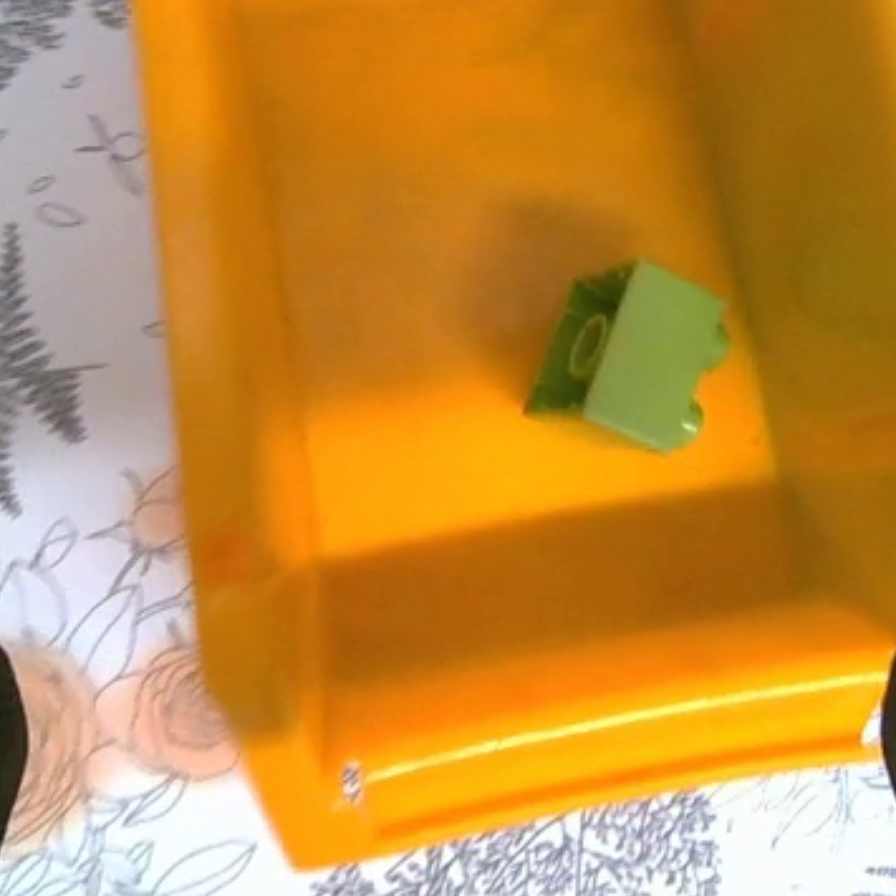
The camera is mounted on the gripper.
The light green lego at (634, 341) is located 3.8 in from the end effector's fingertips.
